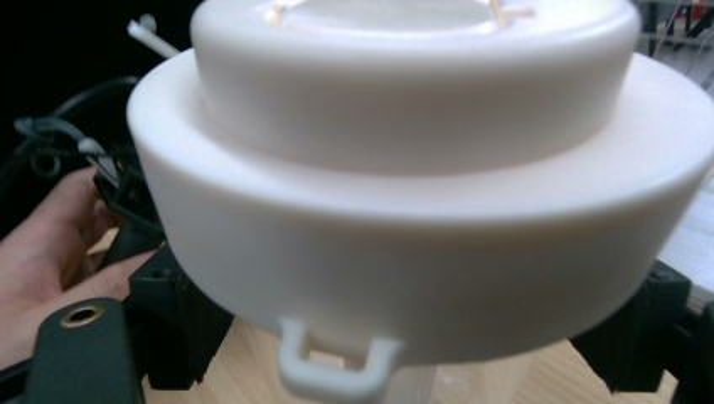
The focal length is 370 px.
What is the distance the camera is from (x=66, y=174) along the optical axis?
0.714 feet

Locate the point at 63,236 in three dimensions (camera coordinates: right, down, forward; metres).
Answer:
(-0.151, 0.018, 0.187)

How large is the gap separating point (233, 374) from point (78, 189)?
0.136m

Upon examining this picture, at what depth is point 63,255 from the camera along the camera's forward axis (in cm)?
18.3

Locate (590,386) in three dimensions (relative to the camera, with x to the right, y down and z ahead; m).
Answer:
(0.119, 0.094, 0.185)

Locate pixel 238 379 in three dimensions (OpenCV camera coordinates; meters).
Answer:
(-0.065, 0.098, 0.201)

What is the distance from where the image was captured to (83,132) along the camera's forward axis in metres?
0.195

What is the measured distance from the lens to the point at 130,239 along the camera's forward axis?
7.11 inches

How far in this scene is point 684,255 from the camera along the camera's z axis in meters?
0.237

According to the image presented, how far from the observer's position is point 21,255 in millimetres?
167

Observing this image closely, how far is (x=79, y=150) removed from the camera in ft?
0.590

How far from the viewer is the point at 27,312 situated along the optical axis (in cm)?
14.0

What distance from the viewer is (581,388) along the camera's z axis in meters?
0.185

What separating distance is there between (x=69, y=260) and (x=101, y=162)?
5.6 cm
